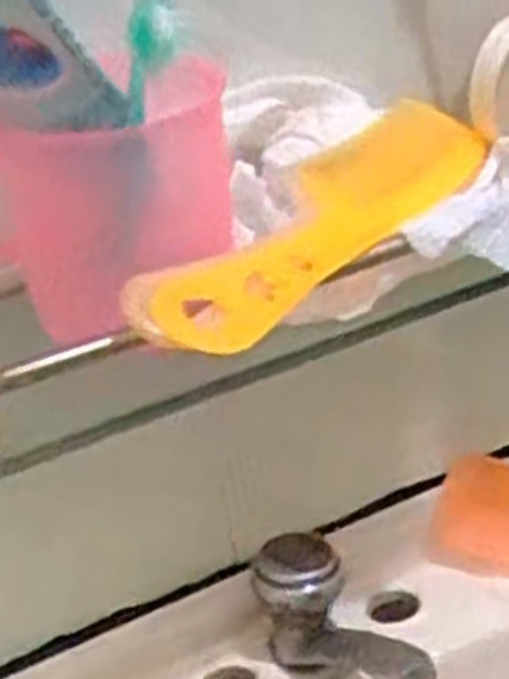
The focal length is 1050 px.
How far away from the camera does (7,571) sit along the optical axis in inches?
22.06

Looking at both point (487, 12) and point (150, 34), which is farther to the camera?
point (487, 12)

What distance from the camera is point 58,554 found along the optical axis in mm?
580

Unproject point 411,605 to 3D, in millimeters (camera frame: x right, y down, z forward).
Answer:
(87, 147, 571)

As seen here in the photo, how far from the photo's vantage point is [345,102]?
47.8 centimetres

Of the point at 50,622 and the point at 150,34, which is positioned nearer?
the point at 150,34

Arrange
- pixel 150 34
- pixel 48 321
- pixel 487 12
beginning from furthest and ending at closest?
pixel 487 12 → pixel 48 321 → pixel 150 34

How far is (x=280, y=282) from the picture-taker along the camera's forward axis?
379 mm

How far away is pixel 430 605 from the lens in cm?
57.0

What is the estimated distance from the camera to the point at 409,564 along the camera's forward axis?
0.585 meters

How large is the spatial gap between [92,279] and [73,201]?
3.6 cm

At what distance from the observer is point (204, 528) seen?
0.618 metres

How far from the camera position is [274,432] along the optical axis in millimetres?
622

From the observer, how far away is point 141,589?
60.3 cm

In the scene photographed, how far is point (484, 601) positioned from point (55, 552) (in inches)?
9.31

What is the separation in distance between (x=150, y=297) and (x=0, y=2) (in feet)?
0.340

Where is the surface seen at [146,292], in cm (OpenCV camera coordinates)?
(-3.6, -1.6, 35.7)

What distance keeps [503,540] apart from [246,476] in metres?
0.154

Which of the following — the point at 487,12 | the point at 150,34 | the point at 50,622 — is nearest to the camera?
the point at 150,34

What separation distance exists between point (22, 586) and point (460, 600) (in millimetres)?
238

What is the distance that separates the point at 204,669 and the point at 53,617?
94 mm

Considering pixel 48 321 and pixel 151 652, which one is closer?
pixel 48 321

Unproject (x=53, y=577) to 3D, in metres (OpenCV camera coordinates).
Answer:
(-0.110, 0.131, 0.579)
